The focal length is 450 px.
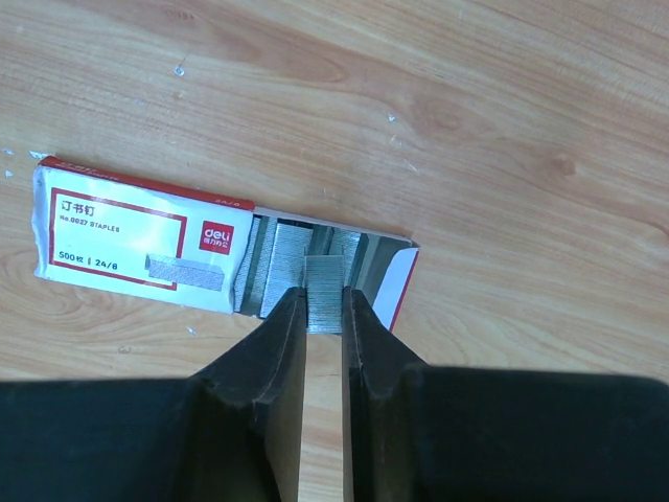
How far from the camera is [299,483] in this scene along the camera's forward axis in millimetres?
200

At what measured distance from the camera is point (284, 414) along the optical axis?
8.0 centimetres

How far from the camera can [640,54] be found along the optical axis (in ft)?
0.482

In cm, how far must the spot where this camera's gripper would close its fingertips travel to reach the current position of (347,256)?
2.3

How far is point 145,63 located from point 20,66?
0.126 feet

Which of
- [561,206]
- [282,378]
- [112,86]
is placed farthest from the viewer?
[561,206]

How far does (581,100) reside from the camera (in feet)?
0.494

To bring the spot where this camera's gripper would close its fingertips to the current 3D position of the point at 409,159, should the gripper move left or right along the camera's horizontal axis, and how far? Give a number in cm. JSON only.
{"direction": "right", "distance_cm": 3.6}

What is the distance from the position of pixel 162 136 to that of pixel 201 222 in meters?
0.031

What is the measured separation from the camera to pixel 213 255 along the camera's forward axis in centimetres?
14.8

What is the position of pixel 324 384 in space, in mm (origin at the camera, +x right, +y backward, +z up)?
(-4, -183, -54)

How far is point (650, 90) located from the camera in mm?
151

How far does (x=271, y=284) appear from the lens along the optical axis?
0.154 m

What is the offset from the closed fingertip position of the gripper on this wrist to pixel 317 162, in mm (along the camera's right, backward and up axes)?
(4, -2, 47)

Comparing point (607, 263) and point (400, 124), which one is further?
point (607, 263)

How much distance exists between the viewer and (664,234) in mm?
170

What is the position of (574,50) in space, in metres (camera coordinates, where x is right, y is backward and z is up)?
(0.077, -0.145, 0.064)

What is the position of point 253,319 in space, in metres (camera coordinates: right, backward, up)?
(-0.031, -0.170, -0.026)

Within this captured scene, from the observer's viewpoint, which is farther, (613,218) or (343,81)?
(613,218)

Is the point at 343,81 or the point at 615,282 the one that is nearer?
the point at 343,81

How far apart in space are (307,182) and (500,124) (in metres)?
0.068

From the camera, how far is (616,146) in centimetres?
15.7

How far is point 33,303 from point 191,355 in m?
0.060

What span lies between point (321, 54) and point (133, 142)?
0.067 metres

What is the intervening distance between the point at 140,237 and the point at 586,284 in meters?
0.165

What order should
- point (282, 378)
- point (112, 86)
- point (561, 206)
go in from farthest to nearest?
point (561, 206)
point (112, 86)
point (282, 378)

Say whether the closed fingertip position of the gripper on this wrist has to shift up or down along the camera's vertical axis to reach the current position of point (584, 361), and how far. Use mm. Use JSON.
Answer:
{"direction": "down", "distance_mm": 29}
